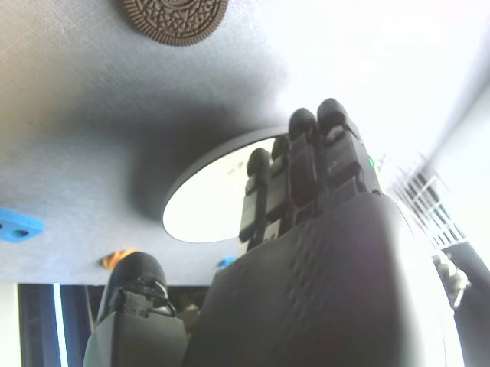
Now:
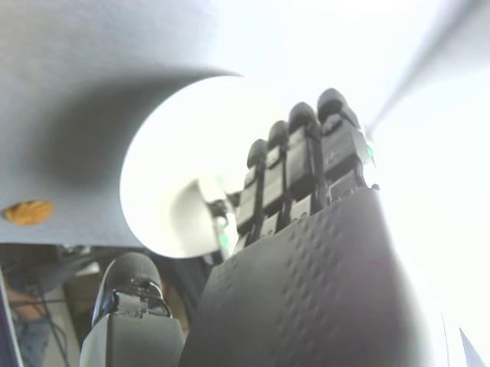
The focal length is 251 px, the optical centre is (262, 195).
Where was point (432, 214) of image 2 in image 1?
out of view
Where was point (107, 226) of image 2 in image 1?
[179, 268]
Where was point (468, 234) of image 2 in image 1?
out of view
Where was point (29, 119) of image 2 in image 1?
[129, 189]
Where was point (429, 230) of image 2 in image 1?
out of view
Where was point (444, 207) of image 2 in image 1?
out of view
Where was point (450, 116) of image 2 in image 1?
out of view
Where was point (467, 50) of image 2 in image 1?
out of view
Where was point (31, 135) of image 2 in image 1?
[129, 200]
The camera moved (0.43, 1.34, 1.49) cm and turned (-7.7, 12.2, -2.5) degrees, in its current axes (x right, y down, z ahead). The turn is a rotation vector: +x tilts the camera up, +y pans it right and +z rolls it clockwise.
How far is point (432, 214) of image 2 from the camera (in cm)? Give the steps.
Same point in image 1: out of view, so can't triangulate
Depth: about 51.7 cm
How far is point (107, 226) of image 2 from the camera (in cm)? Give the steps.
Same point in image 1: (179, 268)
Lens distortion: small
Corrected for the turn = (179, 268) rotated by (7.7, -12.2, 2.5) degrees = (115, 233)
Parallax in x = 115 - 107 = 8 px, too small to triangulate
Depth: about 41.4 cm
